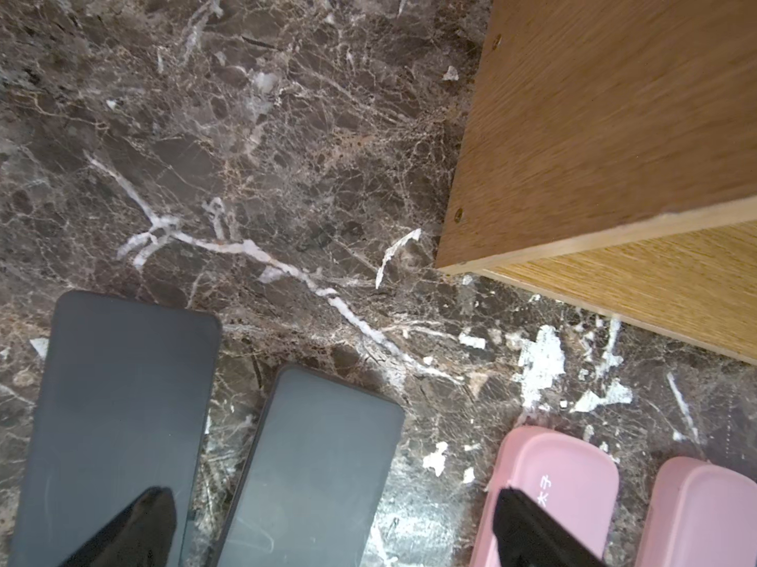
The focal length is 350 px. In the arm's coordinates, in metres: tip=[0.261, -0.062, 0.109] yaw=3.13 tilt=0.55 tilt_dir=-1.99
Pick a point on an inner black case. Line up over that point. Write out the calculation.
Inner black case: pixel (310, 474)
Spot straight below the gripper: (297, 428)
Offset right in the picture ≈ 0.006 m
Offset up in the picture ≈ -0.021 m
Picture right, in the arm's axes = (cos(yaw), sin(yaw)) = (cos(3.13), sin(3.13)) = (-1.000, 0.012)
Picture up, in the arm's axes = (-sin(yaw), cos(yaw)) = (-0.012, -1.000)
Move = offset right × picture right + offset up × picture up = 0.006 × (-1.000, 0.012) + (-0.021) × (-0.012, -1.000) = (-0.006, 0.021) m
Target = tip + move = (0.261, -0.062) + (-0.006, 0.021) = (0.255, -0.041) m
Distance to move = √((-0.006)² + 0.021²) = 0.022 m
Lined up before the move (within 0.02 m)? 0.022 ≥ 0.02, so no
